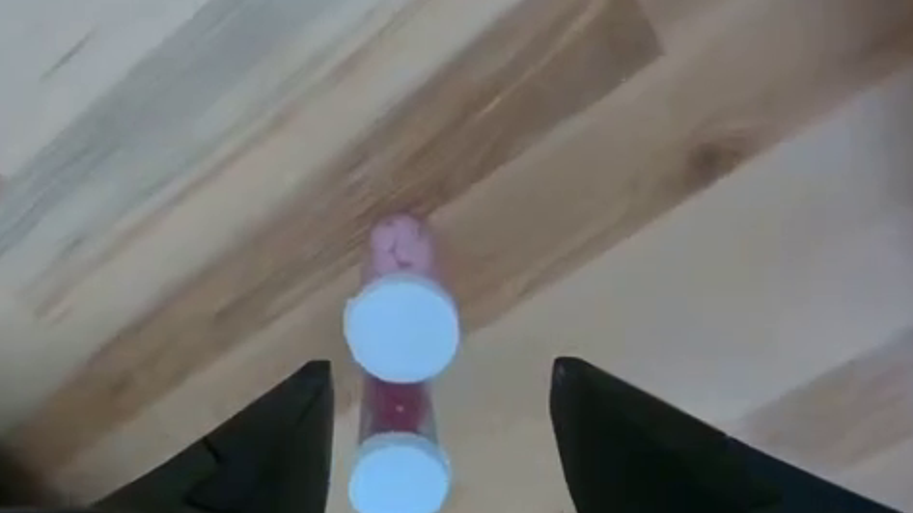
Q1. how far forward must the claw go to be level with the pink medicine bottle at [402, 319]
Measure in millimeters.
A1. 26

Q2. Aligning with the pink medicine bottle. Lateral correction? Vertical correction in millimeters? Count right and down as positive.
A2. (-6, -2)

